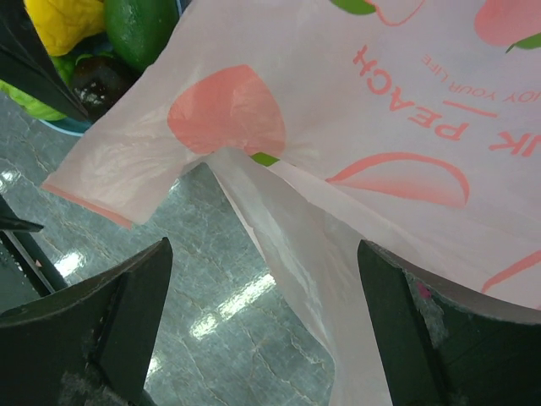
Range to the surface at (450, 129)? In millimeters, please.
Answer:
The surface at (450, 129) sits about 233mm away.
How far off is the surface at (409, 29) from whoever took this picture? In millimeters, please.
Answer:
Looks like 216mm.
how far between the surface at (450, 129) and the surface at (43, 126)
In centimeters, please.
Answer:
Straight line: 40.7cm.
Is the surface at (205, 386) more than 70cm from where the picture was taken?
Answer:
no
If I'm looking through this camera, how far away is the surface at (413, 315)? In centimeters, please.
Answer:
About 9.5cm from the camera.
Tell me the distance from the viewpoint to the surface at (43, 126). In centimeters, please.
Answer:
Maybe 36.8cm.
